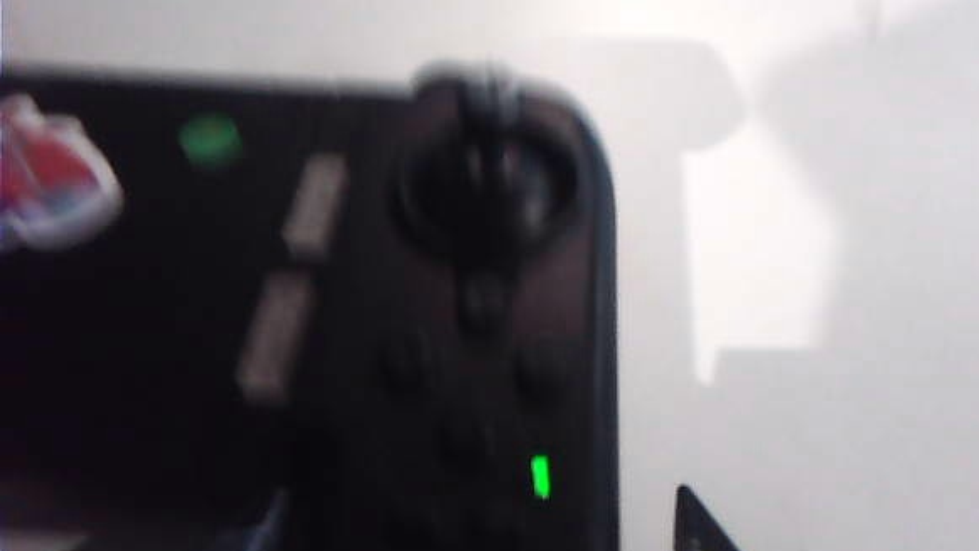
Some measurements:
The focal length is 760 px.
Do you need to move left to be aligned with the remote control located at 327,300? Yes
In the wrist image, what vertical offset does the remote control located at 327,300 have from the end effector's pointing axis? Up by 11 millimeters
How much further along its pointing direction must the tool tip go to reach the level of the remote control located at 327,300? 24 millimeters
